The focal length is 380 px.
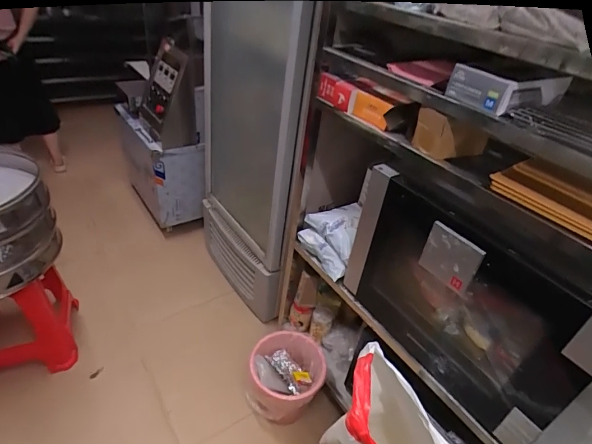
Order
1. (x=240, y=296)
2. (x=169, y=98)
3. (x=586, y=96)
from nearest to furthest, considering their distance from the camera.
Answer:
(x=586, y=96) → (x=169, y=98) → (x=240, y=296)

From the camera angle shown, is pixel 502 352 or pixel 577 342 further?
pixel 502 352

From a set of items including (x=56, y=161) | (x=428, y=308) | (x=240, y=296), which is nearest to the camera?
(x=428, y=308)

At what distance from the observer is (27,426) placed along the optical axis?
122.7cm

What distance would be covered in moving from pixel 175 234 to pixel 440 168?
1.656 meters

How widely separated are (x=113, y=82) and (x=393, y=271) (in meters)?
1.894

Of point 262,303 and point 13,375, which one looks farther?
point 262,303

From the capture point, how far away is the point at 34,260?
1258 millimetres

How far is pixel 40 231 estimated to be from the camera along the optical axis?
1.317m

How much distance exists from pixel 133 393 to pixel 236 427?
38.8 centimetres

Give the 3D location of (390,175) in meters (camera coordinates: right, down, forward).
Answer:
(0.230, -0.114, 0.931)

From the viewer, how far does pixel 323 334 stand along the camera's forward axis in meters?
1.554

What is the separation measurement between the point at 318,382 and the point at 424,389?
16.08 inches

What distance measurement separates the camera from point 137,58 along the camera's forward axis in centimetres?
222.8

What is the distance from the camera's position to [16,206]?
115.7 cm

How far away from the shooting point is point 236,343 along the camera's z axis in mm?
2137

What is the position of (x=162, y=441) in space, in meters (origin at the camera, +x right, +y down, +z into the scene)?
(-0.446, 0.735, 1.284)

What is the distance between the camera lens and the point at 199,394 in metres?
2.317

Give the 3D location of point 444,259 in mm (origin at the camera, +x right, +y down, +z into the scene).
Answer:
(311, 79, 801)

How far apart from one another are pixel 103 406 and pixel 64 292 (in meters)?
0.562

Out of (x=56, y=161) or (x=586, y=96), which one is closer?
(x=586, y=96)

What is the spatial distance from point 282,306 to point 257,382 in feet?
1.495

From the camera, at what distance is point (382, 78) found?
3.044 feet
